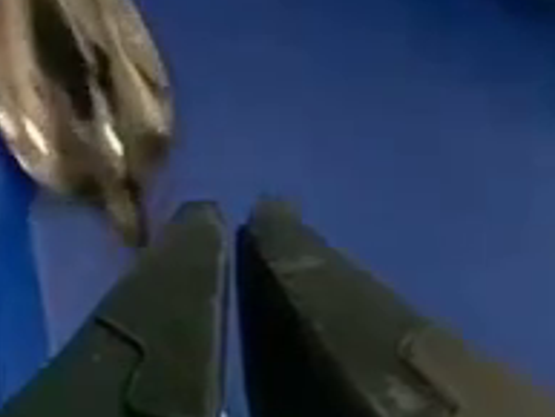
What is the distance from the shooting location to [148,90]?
0.224 metres

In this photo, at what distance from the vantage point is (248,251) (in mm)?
93

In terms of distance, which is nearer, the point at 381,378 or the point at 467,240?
the point at 381,378

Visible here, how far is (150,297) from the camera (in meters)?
0.079

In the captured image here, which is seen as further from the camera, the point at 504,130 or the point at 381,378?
the point at 504,130

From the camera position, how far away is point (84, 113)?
219 mm

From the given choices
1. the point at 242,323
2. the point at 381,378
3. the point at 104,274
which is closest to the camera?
the point at 381,378

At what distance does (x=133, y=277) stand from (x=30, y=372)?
0.136 m

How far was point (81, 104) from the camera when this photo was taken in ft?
0.720

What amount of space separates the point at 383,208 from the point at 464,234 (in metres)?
0.019

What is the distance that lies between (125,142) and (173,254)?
0.446ft

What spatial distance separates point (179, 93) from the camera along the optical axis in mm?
229

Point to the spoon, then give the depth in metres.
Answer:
(73, 104), 0.219 metres

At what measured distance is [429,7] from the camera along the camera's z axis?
24.0 cm

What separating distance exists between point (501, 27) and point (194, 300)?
181 mm

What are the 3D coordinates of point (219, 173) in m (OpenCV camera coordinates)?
(-0.014, -0.008, 0.225)

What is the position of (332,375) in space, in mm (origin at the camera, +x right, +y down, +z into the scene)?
(4, 12, 71)

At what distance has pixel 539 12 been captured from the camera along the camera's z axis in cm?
24.1
